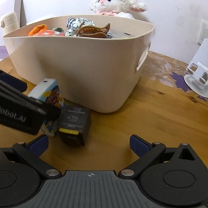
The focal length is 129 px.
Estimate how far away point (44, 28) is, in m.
0.282
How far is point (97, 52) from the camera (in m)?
0.115
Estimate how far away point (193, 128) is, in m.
0.169
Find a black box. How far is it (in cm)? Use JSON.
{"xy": [74, 121], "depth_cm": 15.3}
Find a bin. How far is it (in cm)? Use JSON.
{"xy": [83, 68], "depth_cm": 13.9}
